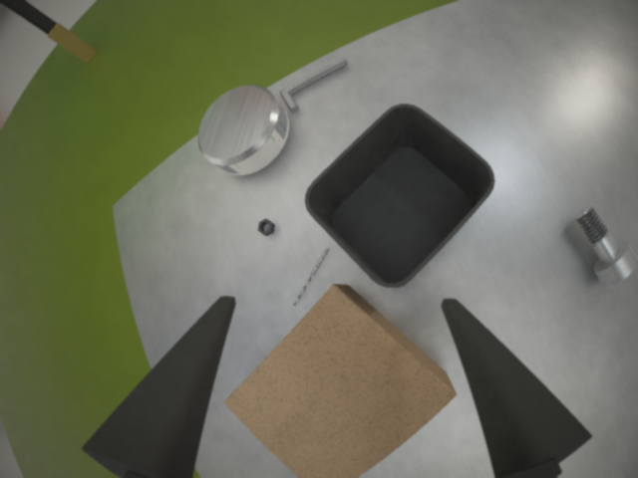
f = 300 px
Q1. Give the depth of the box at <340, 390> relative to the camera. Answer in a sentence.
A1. The camera is 168 millimeters from the box at <340, 390>.

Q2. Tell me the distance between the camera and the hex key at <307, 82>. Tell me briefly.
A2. Looks like 265 millimeters.

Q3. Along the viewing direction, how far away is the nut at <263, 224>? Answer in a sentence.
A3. I'd estimate 256 millimeters.

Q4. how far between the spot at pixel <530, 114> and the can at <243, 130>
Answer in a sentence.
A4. They're about 257 millimeters apart.

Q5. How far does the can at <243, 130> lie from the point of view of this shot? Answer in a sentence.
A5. The depth is 241 millimeters.

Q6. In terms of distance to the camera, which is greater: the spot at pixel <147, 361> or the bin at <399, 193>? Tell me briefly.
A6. The spot at pixel <147, 361>, by depth.

